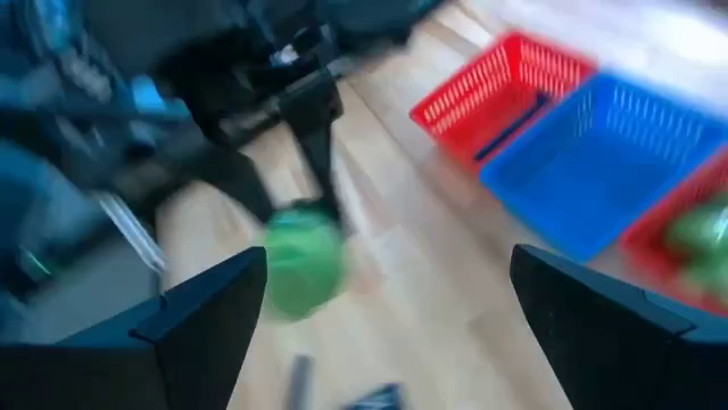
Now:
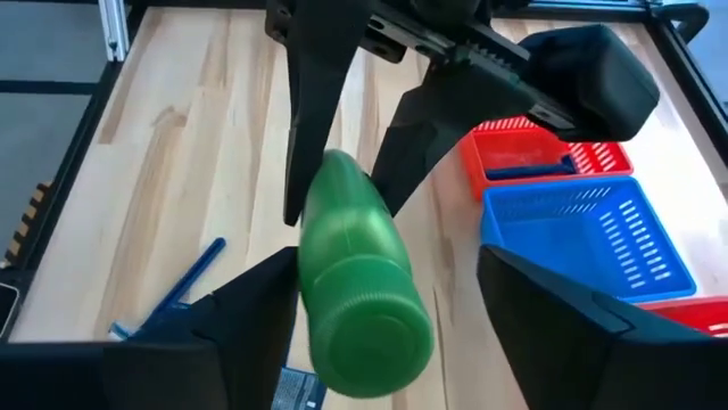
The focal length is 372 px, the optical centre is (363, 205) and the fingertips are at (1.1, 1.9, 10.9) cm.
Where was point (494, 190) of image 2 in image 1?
[487, 168]
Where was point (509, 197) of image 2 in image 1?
[506, 164]
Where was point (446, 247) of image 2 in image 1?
[487, 241]
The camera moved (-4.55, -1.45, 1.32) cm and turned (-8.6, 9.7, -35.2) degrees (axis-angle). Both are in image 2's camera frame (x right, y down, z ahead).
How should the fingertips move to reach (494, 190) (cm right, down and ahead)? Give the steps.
Same point in image 1: (487, 168)
Lens distortion: small
Corrected for the turn = (487, 168) rotated by (8.6, -9.7, 35.2) degrees = (440, 175)
Disparity in x = 440 − 494 = -54 px
Pixels from centre = 440 − 363 = 77 px
Depth = (focal length × move right − pixels from centre × move ahead) / disparity = (372 × (-4.55) − 77 × 1.32) / (-54) = (-1692.6 − 101.64) / (-54) = -1794.24 / (-54) = 33.2 cm
Right of the camera = (x − centre x) × depth / focal length = (494 − 363) × 33.2 / 372 = 11.7 cm
Down from the camera = (y − centre y) × depth / focal length = (190 − 205) × 33.2 / 372 = -1.3 cm
From the fingertips = (right, down, depth) − fingertips = (11.7, -1.3, 33.2) − (1.1, 1.9, 10.9) = (10.6, -3.2, 22.3) cm
Between the fingers? no
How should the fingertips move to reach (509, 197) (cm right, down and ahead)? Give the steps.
Same point in image 1: (506, 164)
Lens distortion: small
Corrected for the turn = (506, 164) rotated by (8.6, -9.7, 35.2) degrees = (456, 182)
Disparity in x = 456 − 509 = -53 px
Pixels from centre = 456 − 363 = 93 px
Depth = (focal length × move right − pixels from centre × move ahead) / disparity = (372 × (-4.55) − 93 × 1.32) / (-53) = (-1692.6 − 122.76) / (-53) = -1815.36 / (-53) = 34.3 cm
Right of the camera = (x − centre x) × depth / focal length = (509 − 363) × 34.3 / 372 = 13.5 cm
Down from the camera = (y − centre y) × depth / focal length = (197 − 205) × 34.3 / 372 = -0.7 cm
From the fingertips = (right, down, depth) − fingertips = (13.5, -0.7, 34.3) − (1.1, 1.9, 10.9) = (12.4, -2.6, 23.4) cm
Between the fingers? no
